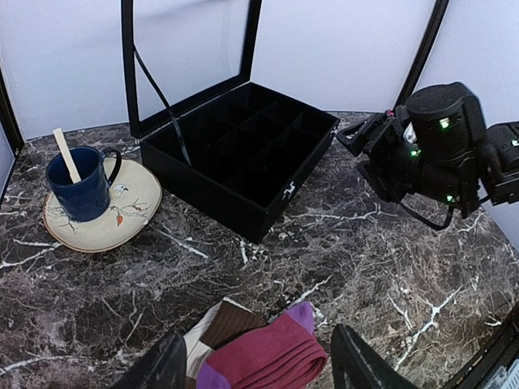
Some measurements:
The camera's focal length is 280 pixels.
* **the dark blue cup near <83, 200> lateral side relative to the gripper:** Left
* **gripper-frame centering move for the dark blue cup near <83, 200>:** 24 centimeters left and 6 centimeters down
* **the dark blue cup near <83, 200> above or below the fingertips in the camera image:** Above
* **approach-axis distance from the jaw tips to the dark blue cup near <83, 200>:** 25 centimeters
